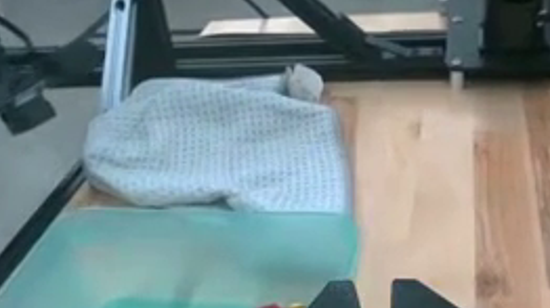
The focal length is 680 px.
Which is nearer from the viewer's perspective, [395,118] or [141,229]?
[141,229]

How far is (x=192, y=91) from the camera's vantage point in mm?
628

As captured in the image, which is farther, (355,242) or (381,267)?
(381,267)

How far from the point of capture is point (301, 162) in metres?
0.538

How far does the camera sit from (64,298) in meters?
0.425

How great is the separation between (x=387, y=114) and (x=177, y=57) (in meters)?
0.259

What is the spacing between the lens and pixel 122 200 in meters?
0.545

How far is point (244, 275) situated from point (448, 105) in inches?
11.18

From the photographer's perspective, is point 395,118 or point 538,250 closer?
point 538,250

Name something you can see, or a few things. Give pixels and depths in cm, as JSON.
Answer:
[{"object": "tupperware", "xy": [162, 279], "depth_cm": 44.2}]

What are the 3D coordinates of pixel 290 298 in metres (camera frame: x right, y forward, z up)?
(0.010, 0.419, -0.090)

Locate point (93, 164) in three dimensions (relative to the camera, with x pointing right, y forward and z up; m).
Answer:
(-0.145, 0.556, -0.009)

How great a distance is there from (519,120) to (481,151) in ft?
0.200

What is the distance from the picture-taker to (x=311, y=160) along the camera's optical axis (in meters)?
0.537

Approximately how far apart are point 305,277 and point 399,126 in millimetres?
221

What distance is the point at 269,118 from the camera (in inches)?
23.05

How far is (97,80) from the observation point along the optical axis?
29.59 inches

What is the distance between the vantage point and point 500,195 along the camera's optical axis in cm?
49.0
